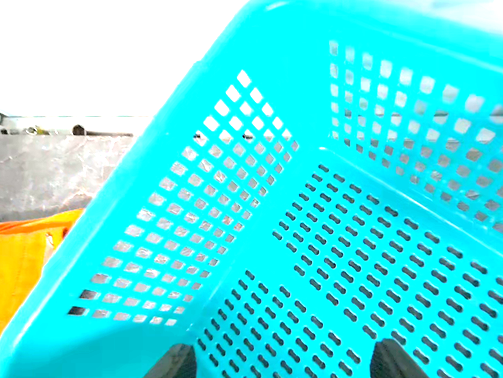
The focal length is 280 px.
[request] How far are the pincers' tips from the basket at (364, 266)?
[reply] ~12.2 centimeters
